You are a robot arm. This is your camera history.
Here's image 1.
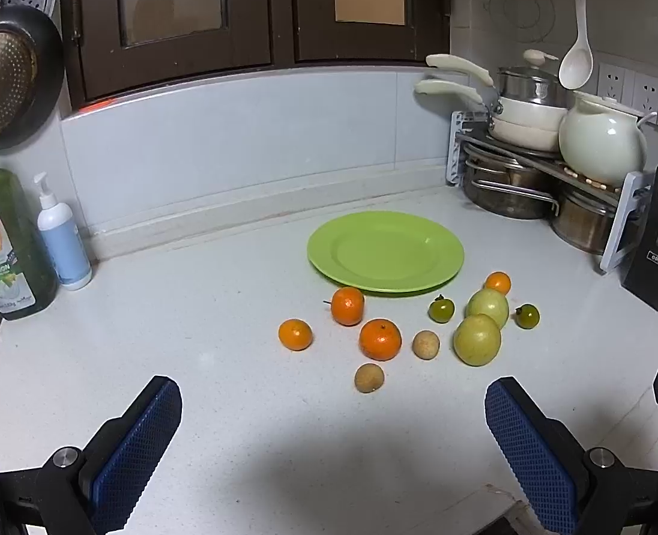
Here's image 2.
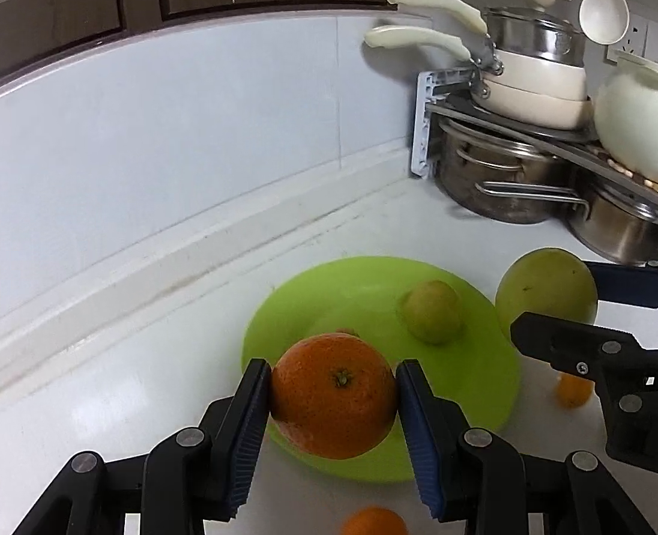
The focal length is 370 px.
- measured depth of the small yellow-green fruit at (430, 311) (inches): 11
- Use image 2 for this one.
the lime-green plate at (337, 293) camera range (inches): 14
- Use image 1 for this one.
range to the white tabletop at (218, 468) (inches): 10
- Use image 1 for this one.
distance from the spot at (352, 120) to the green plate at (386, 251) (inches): 11
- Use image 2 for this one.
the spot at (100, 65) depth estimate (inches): 9
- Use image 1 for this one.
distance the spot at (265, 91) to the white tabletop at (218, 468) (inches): 21
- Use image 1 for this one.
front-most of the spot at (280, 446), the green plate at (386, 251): spot at (280, 446)
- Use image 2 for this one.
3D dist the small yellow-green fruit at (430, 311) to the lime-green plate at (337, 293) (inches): 4
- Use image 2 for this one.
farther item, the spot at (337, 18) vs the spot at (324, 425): spot at (337, 18)
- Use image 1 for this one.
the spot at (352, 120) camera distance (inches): 25
